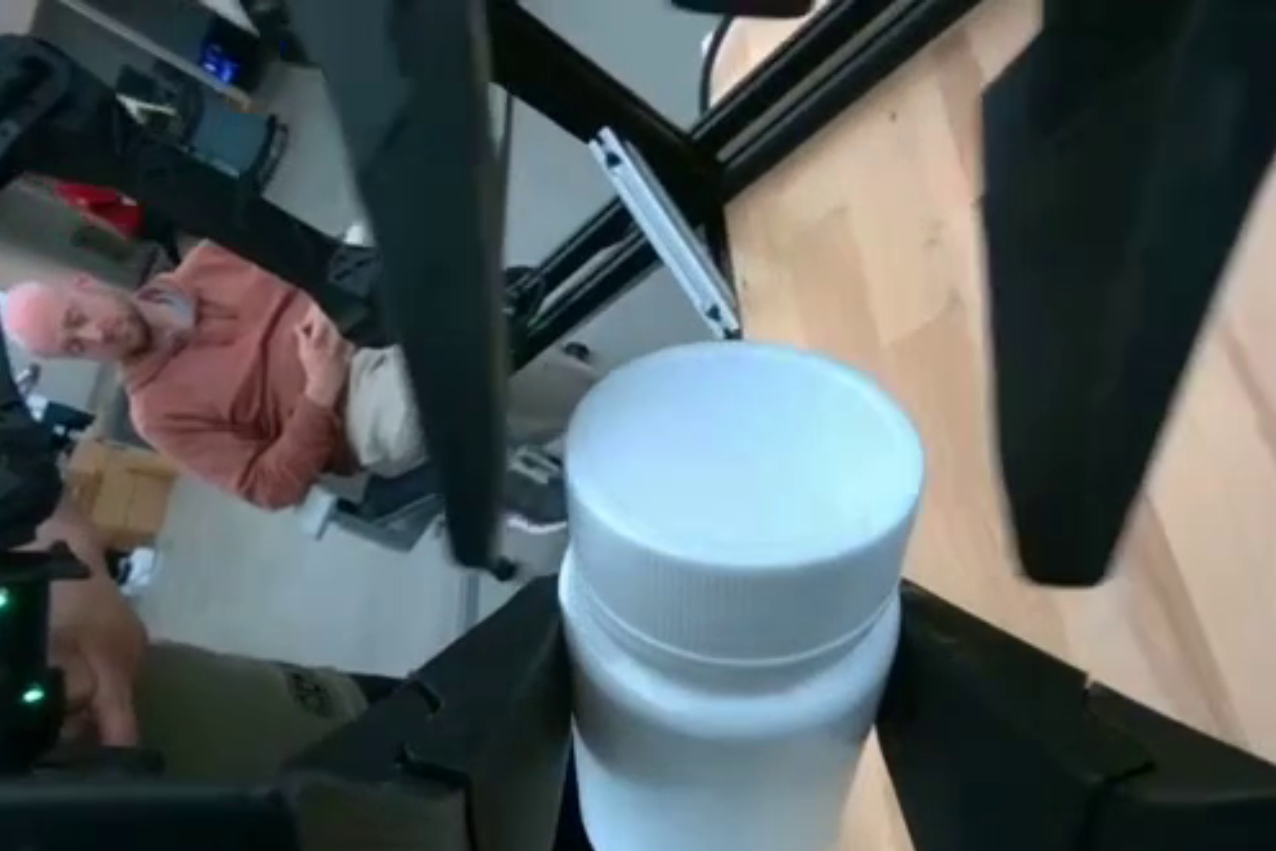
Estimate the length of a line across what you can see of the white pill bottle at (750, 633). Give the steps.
Physical span ≈ 3.4 cm
Opposite edges: (567, 623), (896, 641)
Apparent span = √((896 − 567)² + (641 − 623)²) = 329 px
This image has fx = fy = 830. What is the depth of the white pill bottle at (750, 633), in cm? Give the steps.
Depth = focal length × physical span / apparent span = 830 × 3.4 / 329 = 8.6 cm
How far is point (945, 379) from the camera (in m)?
0.406
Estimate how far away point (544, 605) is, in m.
0.093
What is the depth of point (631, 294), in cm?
64.9
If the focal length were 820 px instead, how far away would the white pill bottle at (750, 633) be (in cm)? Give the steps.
Depth = focal length × physical span / apparent span = 820 × 3.4 / 329 = 8.5 cm
